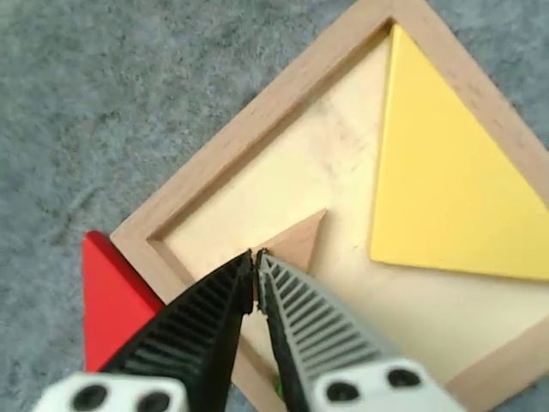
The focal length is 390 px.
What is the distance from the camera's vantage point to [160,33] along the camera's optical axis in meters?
0.127

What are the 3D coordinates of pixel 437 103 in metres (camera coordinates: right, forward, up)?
(0.047, 0.111, 0.030)

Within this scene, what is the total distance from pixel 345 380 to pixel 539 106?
0.100m

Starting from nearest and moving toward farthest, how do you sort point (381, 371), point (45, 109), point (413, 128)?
point (381, 371), point (413, 128), point (45, 109)

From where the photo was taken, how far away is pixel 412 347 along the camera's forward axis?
13.0 cm

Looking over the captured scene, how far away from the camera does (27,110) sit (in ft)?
0.452

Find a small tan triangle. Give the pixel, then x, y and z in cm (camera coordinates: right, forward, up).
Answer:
(298, 239), at (0.8, 12.4, -1.0)

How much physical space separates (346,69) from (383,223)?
0.048 metres

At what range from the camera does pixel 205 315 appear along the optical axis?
0.098m

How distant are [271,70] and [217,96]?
0.020 meters

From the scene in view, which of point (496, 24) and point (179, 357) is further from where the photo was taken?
point (496, 24)

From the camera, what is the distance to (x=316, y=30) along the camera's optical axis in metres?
0.121

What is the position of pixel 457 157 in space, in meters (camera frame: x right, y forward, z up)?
(0.053, 0.113, 0.014)

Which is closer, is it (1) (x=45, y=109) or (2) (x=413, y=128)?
(2) (x=413, y=128)

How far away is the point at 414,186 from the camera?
4.54 inches

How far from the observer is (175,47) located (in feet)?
0.418

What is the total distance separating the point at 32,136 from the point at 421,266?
0.459 ft

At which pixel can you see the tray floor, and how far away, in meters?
(283,171), 0.127 meters

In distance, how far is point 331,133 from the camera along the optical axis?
0.123 meters
